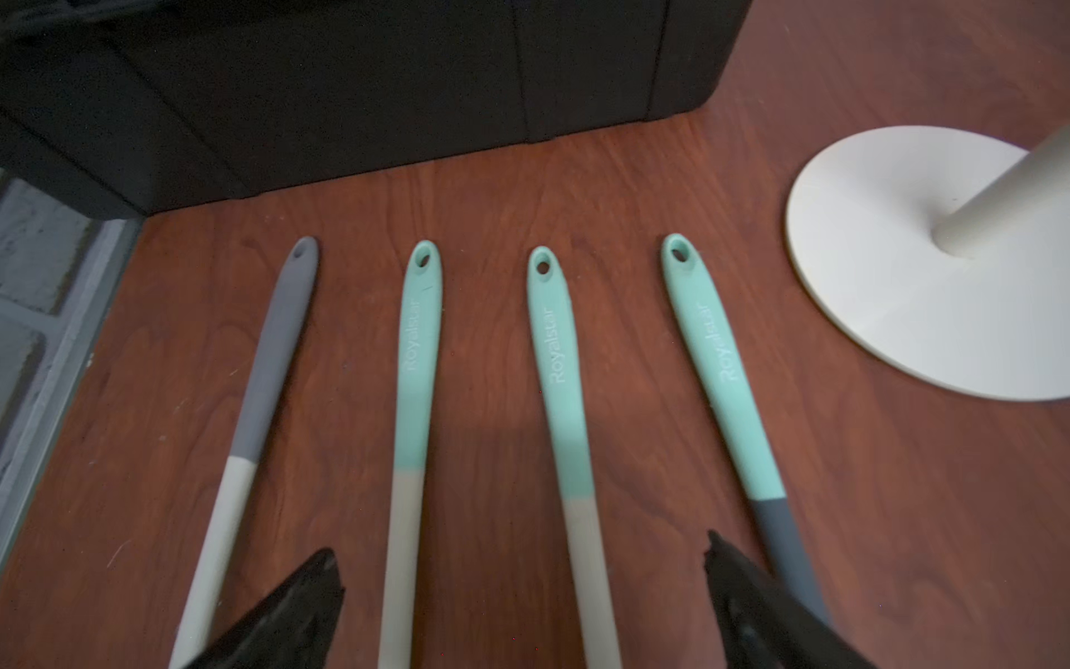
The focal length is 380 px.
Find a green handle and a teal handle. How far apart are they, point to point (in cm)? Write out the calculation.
Green handle: pixel (692, 294), depth: about 16.8 cm
Teal handle: pixel (548, 289), depth: about 17.5 cm
Offset across the image: about 6.5 cm
Depth offset = 17.5 - 16.8 = 0.7 cm
Straight-line distance = sqrt(offset across the image^2 + depth offset^2) = sqrt(6.5^2 + 0.7^2) = 6.5 cm
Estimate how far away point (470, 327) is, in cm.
18.9
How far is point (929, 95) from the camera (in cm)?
21.4
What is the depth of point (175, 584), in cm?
15.8
